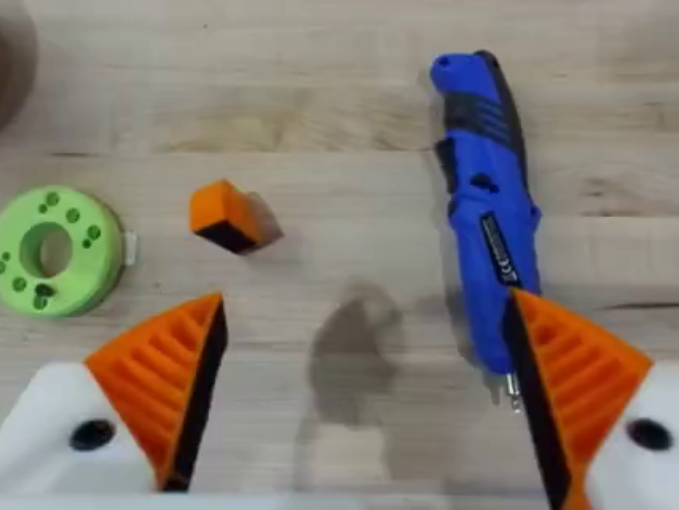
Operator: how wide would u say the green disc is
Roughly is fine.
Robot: 9 cm.
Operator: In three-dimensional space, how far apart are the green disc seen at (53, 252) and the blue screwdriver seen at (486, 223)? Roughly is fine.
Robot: 29 cm.
